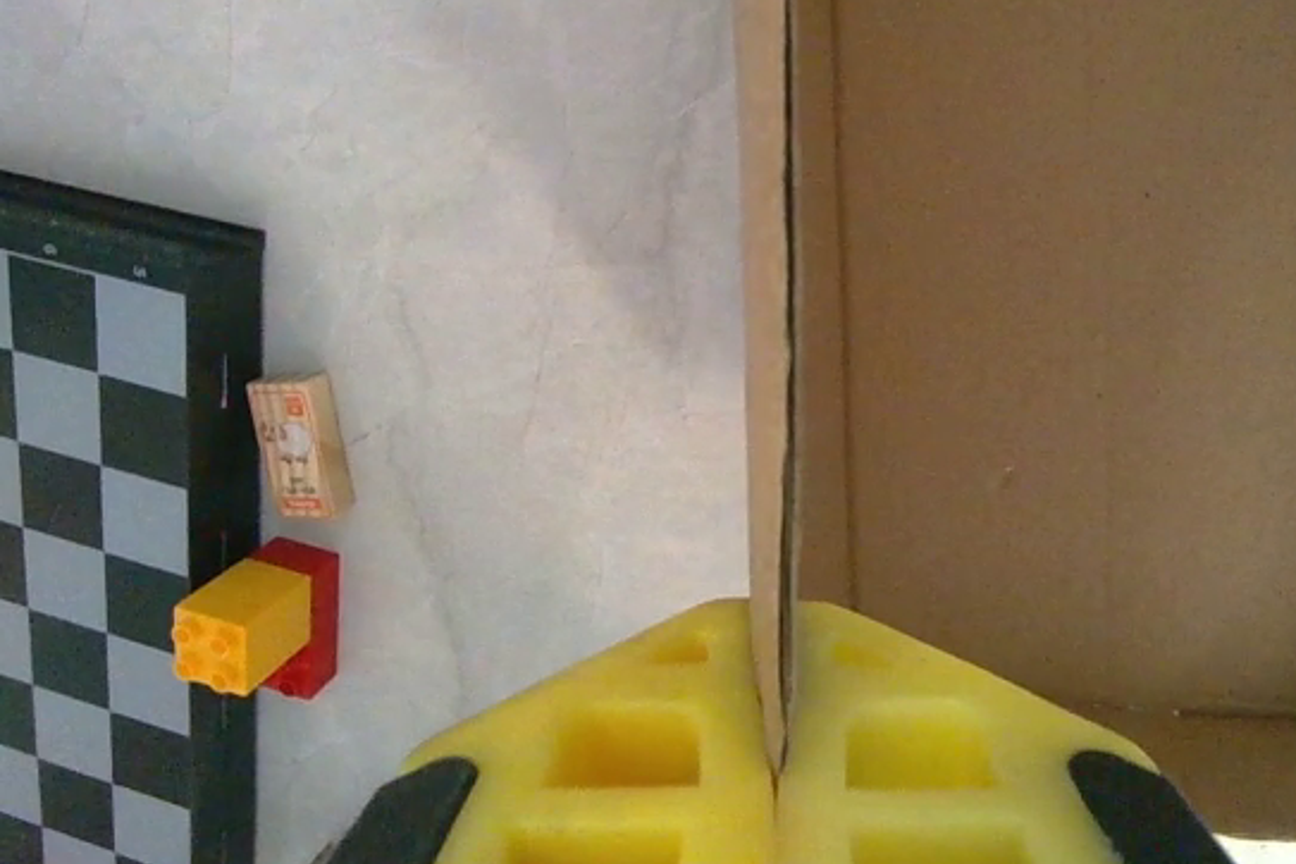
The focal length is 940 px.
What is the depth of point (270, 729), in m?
0.443
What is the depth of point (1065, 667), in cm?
31.8
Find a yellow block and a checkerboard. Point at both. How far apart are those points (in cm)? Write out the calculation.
Yellow block: pixel (247, 621), depth ≈ 35.8 cm
Checkerboard: pixel (130, 304), depth ≈ 34.9 cm
Difference in the image plane ≈ 12.8 cm
Depth difference = 35.8 - 34.9 = 0.9 cm
Distance = sqrt(difference in the image plane^2 + depth difference^2) = sqrt(12.8^2 + 0.9^2) = 12.8 cm
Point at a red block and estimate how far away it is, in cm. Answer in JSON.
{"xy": [311, 669], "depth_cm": 40.4}
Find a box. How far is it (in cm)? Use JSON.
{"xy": [1122, 36], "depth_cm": 28.4}
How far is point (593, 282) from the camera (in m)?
0.350
